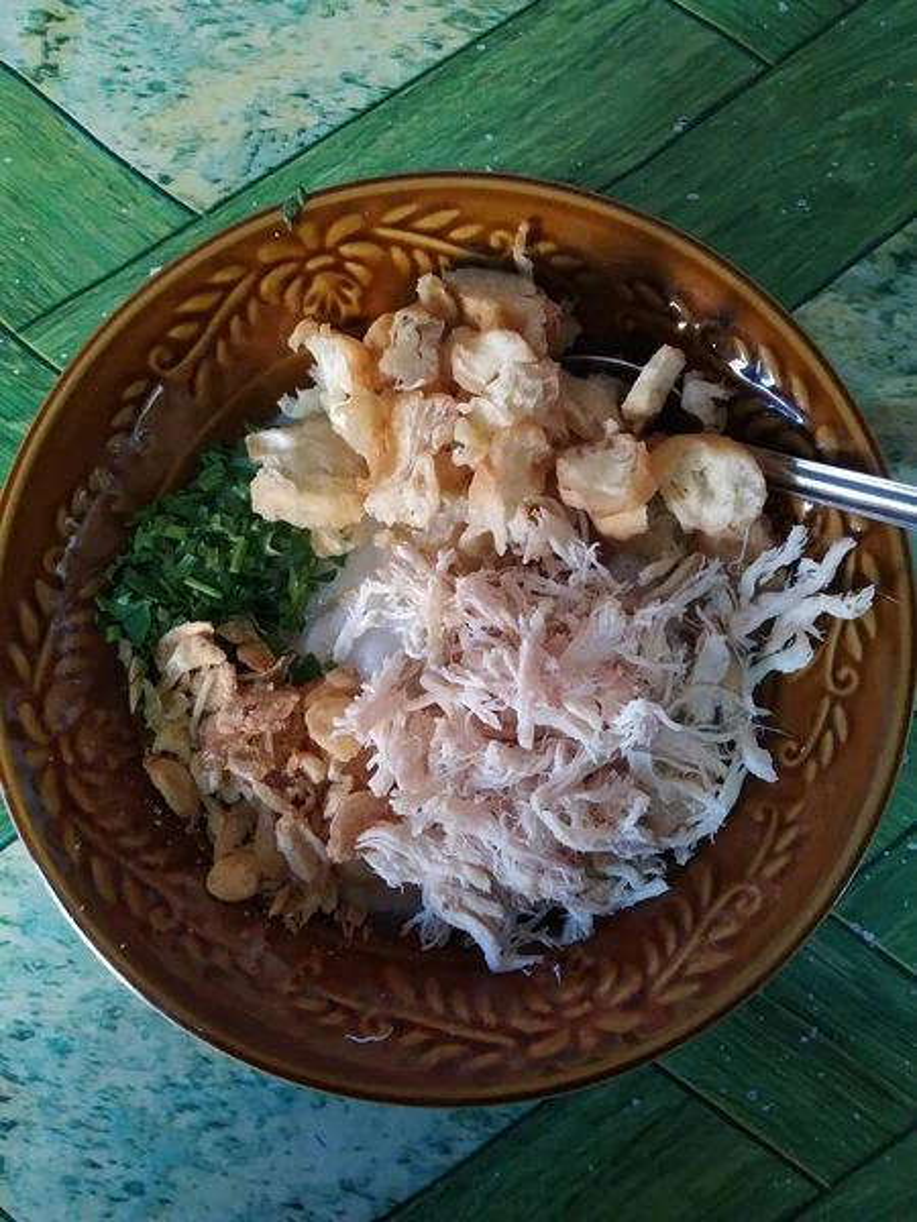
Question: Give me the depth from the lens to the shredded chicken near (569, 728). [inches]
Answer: 12.7 inches

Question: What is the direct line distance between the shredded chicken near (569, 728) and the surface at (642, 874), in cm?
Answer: 3.5 centimeters

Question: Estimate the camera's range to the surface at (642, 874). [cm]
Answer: 33.5 centimeters

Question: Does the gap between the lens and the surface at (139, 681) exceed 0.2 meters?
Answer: yes

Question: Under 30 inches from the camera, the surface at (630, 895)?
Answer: yes

